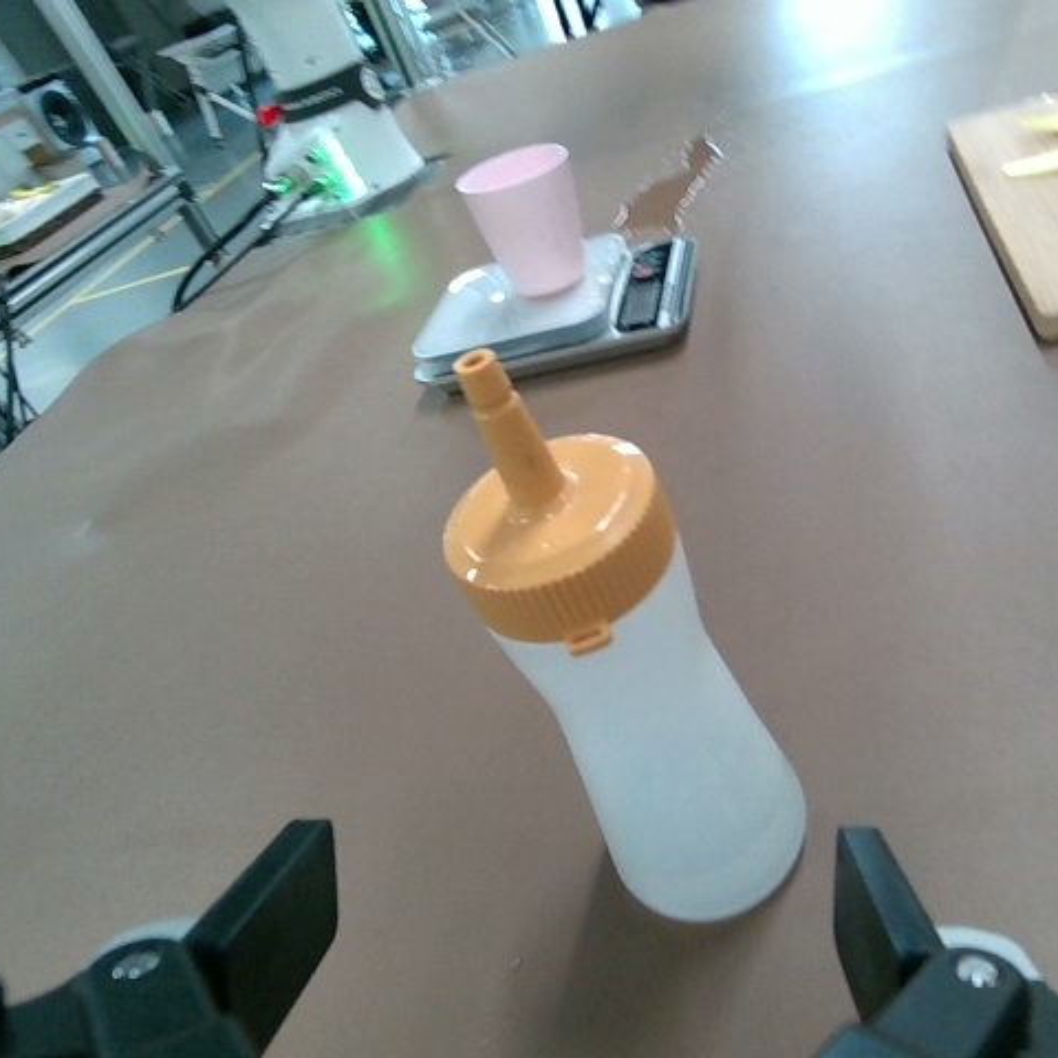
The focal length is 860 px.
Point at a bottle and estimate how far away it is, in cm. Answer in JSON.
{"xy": [563, 549], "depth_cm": 18.3}
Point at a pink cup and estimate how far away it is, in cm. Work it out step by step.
Position in the image: (519, 192)
Endpoints: (508, 152), (537, 294)
Apparent span = √((537 − 508)² + (294 − 152)²) = 145 px
True span ≈ 10.1 cm
Distance from the camera = focal length × true span / apparent span = 860 × 10.1 / 145 = 59.9 cm
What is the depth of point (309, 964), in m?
0.14
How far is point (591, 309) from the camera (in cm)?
57.9
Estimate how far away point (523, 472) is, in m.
0.19
